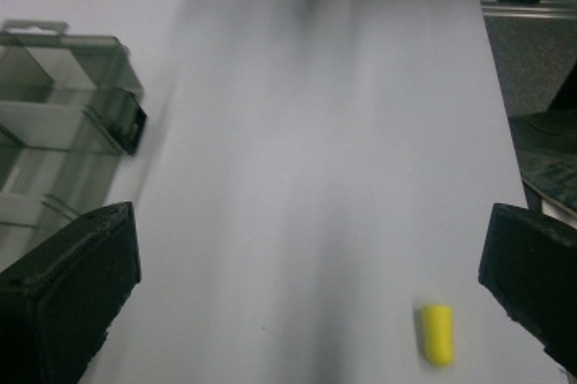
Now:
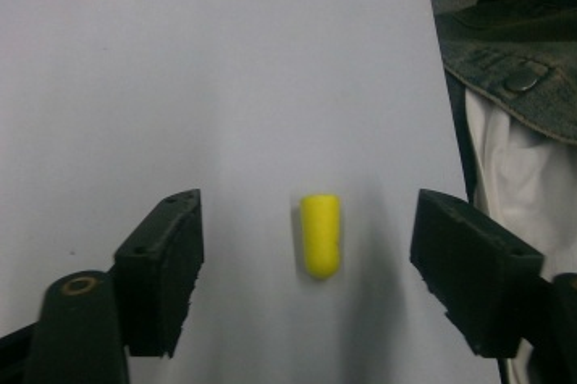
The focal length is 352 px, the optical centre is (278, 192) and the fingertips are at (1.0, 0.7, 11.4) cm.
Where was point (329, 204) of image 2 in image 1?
[445, 312]
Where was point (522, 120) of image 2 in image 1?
out of view
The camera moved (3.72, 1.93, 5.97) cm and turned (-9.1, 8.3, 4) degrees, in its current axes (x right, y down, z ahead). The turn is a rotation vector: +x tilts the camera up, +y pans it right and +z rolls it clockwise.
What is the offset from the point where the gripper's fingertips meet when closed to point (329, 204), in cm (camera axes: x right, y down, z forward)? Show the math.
In image 1: (445, 312)
Lens distortion: small
Without the rotation = (445, 312) rotated by (9.1, -8.3, -4) degrees = (387, 239)
Parallax in x = 387 − 329 = 58 px
Pixels from centre = 387 − 278 = 109 px
Depth = (focal length × move right − pixels from centre × move ahead) / parallax = (352 × 3.72 − 109 × 5.97) / 58 = (1309.44 − 650.73) / 58 = 658.71 / 58 = 11.4 cm
Right of the camera = (x − centre x) × depth / focal length = (329 − 278) × 11.4 / 352 = 1.7 cm
Down from the camera = (y − centre y) × depth / focal length = (204 − 192) × 11.4 / 352 = 0.4 cm
From the fingertips = (right, down, depth) − fingertips = (1.7, 0.4, 11.4) − (1.0, 0.7, 11.4) = (0.7, -0.3, 0.0) cm
Between the fingers? yes
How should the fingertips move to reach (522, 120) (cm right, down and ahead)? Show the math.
In image 1: out of view, so can't triangulate
Depth by eye ≈ 23.0 cm
Right of the camera ≈ 16.2 cm
Down from the camera ≈ -4.8 cm
From the fingertips = (right, down, depth) − fingertips = (16.2, -4.8, 23.0) − (1.0, 0.7, 11.4) = (15.2, -5.5, 11.6) cm
Between the fingers? no
